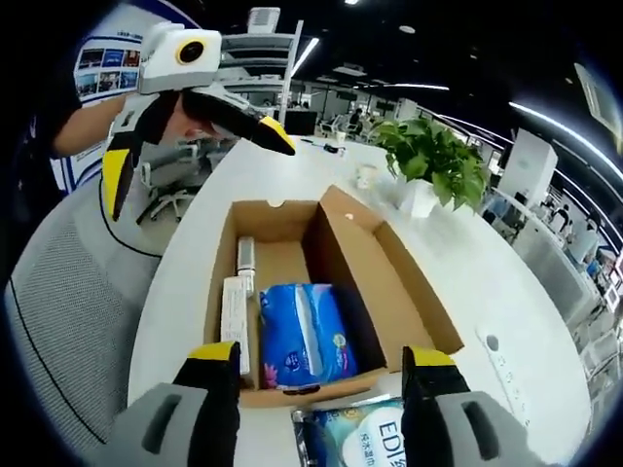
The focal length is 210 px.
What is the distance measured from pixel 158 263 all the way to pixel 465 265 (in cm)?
70.3

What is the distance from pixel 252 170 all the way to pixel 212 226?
36.9 cm

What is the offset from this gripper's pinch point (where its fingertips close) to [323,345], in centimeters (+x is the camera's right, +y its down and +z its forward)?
(-0.9, 3.8, 6.0)

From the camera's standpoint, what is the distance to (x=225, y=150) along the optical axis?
2105 mm

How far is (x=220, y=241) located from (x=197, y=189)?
220.1cm

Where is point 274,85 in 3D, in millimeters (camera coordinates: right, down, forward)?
(-486, -1713, 1564)

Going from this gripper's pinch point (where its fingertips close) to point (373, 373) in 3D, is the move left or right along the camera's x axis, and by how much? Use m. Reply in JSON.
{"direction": "right", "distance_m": 0.032}

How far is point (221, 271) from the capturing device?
0.23 meters

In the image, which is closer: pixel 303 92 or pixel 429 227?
pixel 429 227

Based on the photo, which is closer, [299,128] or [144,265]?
[144,265]

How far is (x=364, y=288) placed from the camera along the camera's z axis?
0.23 m

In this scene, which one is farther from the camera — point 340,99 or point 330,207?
point 340,99

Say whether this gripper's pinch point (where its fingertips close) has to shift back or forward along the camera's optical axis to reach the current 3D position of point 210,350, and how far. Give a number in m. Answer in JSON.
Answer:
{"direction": "back", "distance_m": 0.043}

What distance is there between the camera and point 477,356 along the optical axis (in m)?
0.24

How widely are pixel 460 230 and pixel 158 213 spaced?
93.01 inches

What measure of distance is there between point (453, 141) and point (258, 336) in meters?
0.61

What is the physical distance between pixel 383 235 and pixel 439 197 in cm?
22.9

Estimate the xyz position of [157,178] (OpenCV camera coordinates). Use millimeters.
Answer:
(-1497, -664, 1345)

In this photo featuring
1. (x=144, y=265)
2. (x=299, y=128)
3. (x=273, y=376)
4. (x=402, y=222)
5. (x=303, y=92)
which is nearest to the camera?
(x=273, y=376)

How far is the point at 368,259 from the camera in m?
0.31

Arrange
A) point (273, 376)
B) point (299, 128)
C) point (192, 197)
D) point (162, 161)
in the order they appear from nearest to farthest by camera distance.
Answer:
point (273, 376) → point (162, 161) → point (192, 197) → point (299, 128)

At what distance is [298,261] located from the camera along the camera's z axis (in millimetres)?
358

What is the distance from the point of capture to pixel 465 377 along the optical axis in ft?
0.71

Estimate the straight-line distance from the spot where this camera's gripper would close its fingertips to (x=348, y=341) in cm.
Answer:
8.9

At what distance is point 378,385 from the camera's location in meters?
0.21

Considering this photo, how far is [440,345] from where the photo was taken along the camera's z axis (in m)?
0.24

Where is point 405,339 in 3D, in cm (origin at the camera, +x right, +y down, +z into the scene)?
(9.8, 10.3, 21.1)
